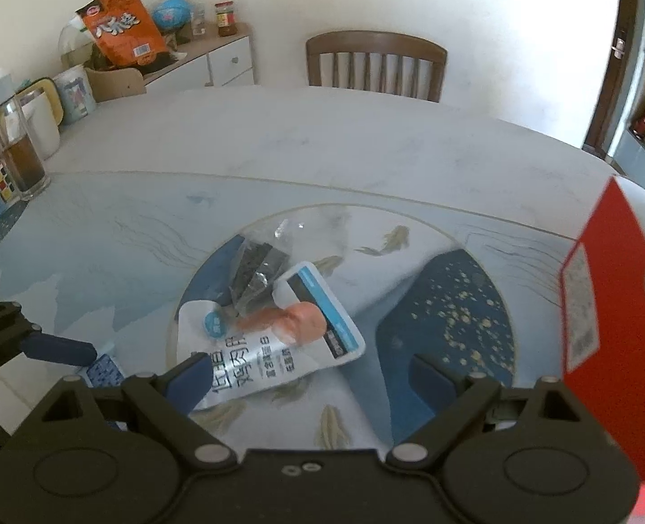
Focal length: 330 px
Any idea how far the wooden chair at pixel (377, 42) is from the white pouch at pixel (275, 345)? About 41.2 in
Depth-wise, which is further back, the wooden chair at pixel (377, 42) or the orange sausage pack at pixel (298, 320)? The wooden chair
distance camera the white pouch at pixel (275, 345) About 7.7 in
What is the distance between the camera and point (193, 13)? About 36.8 in
How far off is point (546, 256) from whoever took this picture? About 10.4 in
Estimate how far point (559, 280) lies from the orange sausage pack at pixel (298, 320) in the physical scene. About 9.1 in
